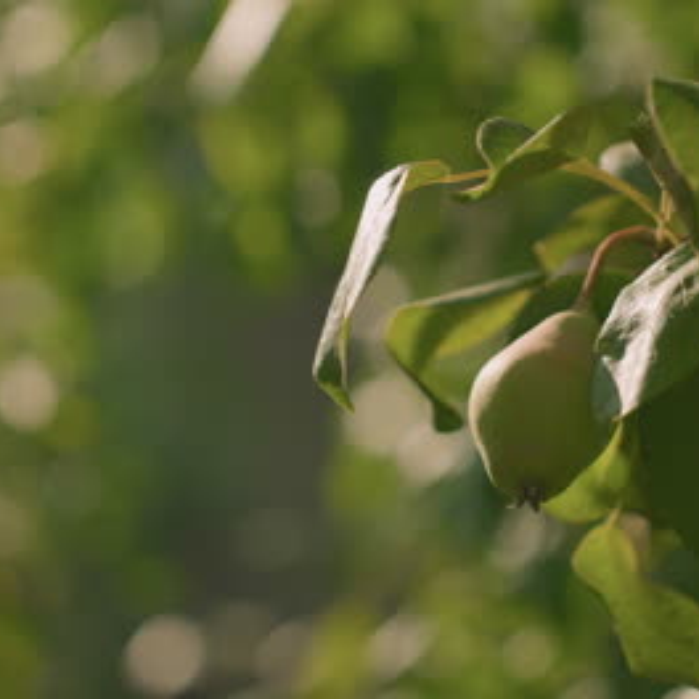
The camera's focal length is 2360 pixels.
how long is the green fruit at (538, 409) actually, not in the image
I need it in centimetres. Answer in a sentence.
It comes to about 4.8 cm.
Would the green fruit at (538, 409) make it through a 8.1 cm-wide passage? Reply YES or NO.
YES
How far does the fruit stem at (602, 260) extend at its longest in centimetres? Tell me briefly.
Roughly 2.9 cm.
